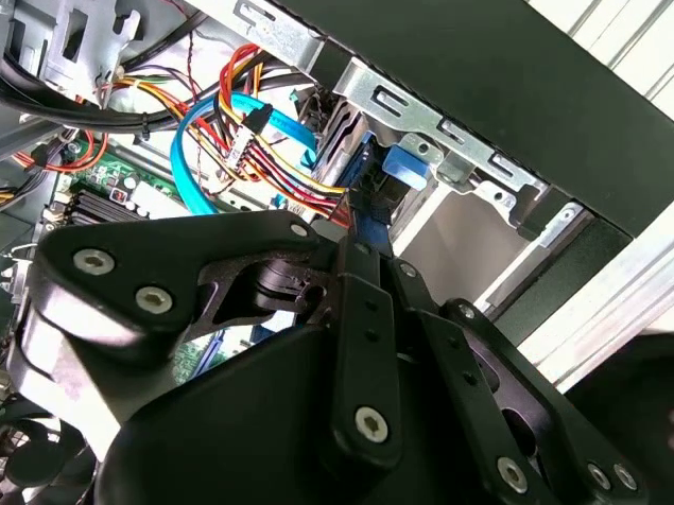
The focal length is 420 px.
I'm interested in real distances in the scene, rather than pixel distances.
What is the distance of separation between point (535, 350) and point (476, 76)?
1.199 ft

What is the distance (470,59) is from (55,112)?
197mm

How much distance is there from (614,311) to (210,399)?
43.9cm

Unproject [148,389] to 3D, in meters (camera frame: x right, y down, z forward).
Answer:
(-0.031, 0.022, 0.067)

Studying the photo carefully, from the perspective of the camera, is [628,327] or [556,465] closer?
[556,465]

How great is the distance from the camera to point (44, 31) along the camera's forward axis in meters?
0.262

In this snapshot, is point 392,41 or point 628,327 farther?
point 628,327

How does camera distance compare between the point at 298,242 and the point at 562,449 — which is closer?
the point at 562,449

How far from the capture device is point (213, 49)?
0.275m

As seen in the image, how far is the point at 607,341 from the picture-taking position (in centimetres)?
41.4

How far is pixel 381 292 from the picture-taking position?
10.0 cm

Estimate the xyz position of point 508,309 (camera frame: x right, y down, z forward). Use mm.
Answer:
(70, 23, 171)

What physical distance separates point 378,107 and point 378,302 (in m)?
0.071

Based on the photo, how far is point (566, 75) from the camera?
0.413 ft

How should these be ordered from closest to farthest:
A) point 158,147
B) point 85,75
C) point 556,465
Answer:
point 556,465
point 85,75
point 158,147

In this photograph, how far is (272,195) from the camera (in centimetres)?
32.6

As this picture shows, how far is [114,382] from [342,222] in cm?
9.7

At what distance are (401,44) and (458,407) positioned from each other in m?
0.100

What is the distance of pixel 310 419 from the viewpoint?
0.226 ft

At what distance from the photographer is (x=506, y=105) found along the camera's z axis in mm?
130

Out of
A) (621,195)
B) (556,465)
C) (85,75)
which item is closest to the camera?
(556,465)

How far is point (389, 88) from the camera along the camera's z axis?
13.1 centimetres

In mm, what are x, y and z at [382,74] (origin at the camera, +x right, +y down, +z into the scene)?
(14, -55, 128)
